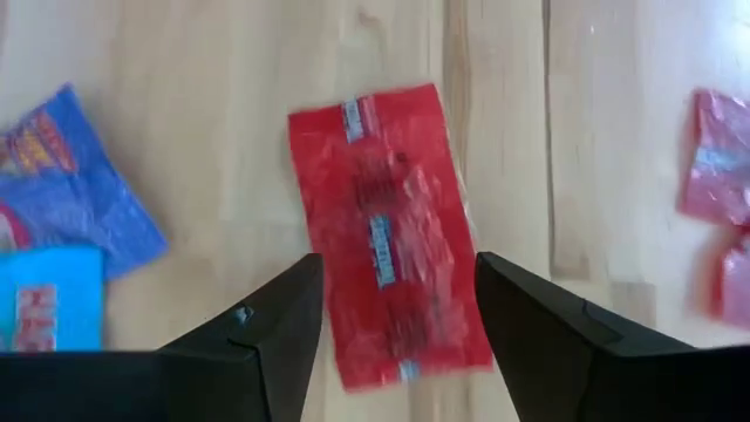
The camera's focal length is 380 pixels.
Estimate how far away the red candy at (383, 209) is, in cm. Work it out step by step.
Real span ≈ 10.9 cm
Edge pixels: (359, 98), (420, 374)
Apparent span = sqrt((420 - 359)^2 + (374 - 98)^2) = 283 px
Distance = focal length * real span / apparent span = 380 * 10.9 / 283 = 14.6 cm
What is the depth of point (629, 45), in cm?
16.4
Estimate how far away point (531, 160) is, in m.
0.156
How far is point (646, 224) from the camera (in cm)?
15.5
